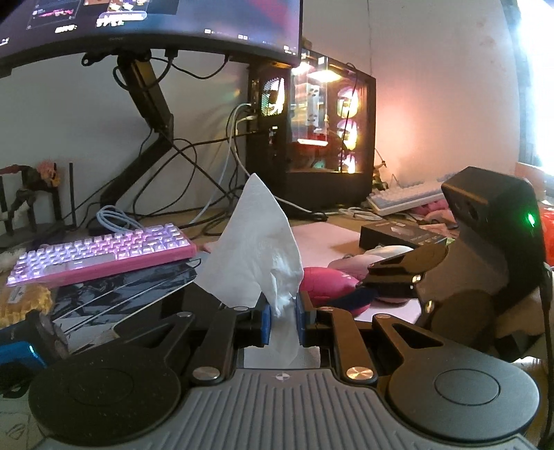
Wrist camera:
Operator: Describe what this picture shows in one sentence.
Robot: A cluttered desk with a pink keyboard, a monitor on an arm, a lit-up computer tower and tangled cables, seen past black gripper parts and a crumpled white tissue-like piece in the foreground.
Operator: How far off is pixel column 157, row 36 from whoever took this picture?
Robot: ~0.240 m
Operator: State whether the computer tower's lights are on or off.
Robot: On, glowing
Operator: Estimate the distance from the camera to the glowing PC tower at pixel column 311, row 138.
Robot: ~0.660 m
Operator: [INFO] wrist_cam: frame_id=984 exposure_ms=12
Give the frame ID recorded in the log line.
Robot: 984
